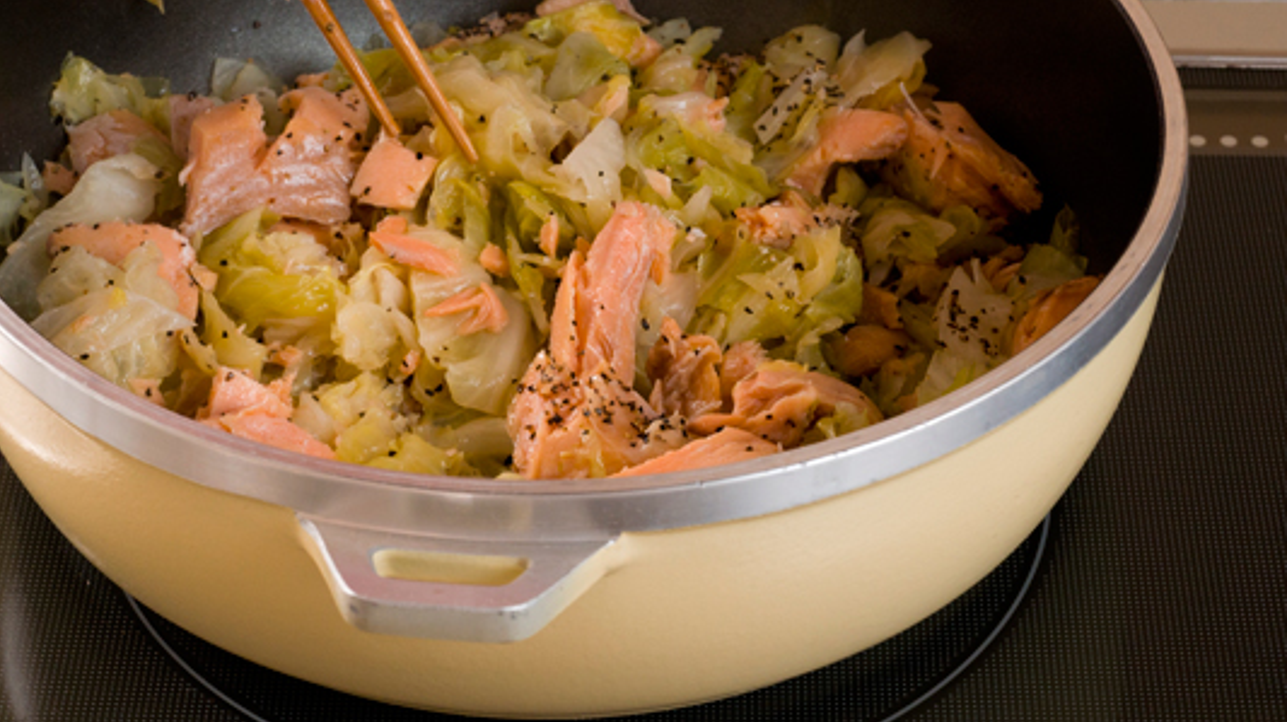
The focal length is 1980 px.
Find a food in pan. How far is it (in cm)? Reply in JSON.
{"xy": [542, 247], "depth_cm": 47.2}
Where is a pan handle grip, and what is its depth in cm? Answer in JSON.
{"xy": [450, 580], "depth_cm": 35.0}
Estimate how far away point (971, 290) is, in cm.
46.4
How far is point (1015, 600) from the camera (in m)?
0.428
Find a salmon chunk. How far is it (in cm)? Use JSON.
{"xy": [595, 361], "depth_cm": 44.4}
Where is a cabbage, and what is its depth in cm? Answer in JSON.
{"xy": [476, 351], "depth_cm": 45.8}
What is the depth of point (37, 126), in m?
0.482
